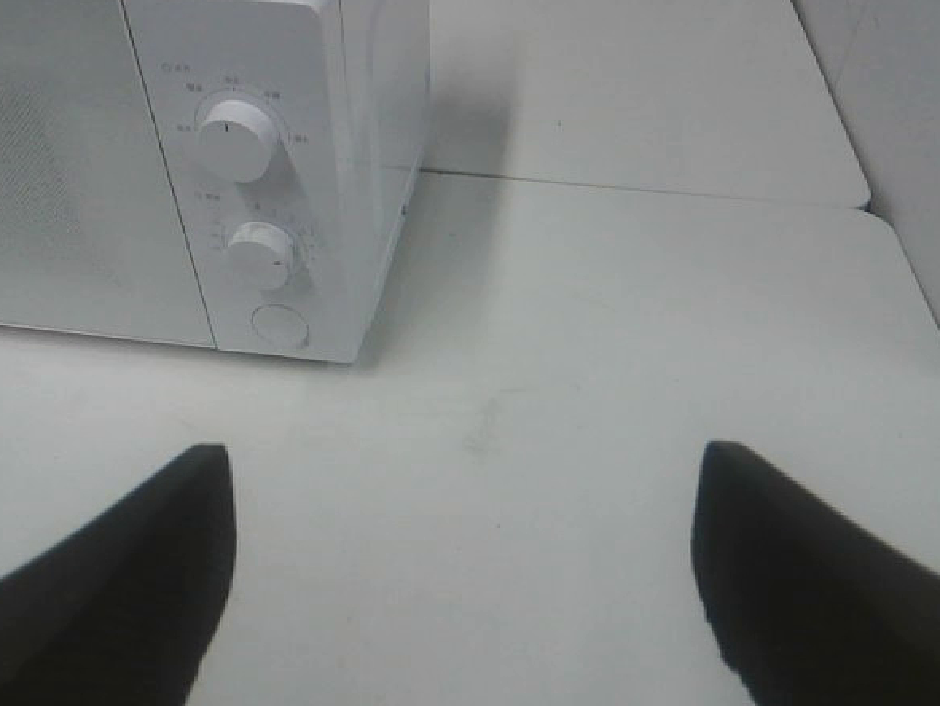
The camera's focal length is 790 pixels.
To back away from the knob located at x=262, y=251, should the gripper move toward the left or right side of the image?
[A] left [B] right
Answer: [B] right
Which side should I shove the knob from, left or right, so it slides out of the frame across the more distant side edge?
[A] left [B] right
Answer: [A] left
